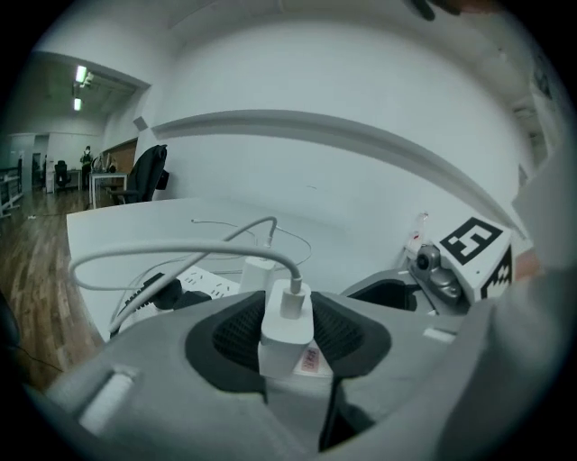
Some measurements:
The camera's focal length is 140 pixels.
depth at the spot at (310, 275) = 30 centimeters
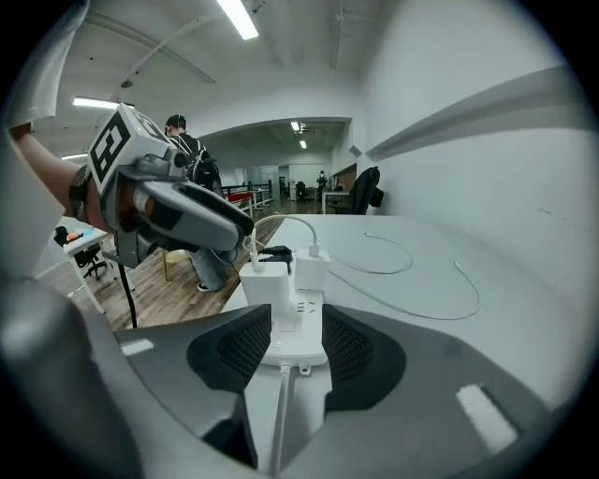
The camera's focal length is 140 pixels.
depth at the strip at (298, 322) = 16 centimeters
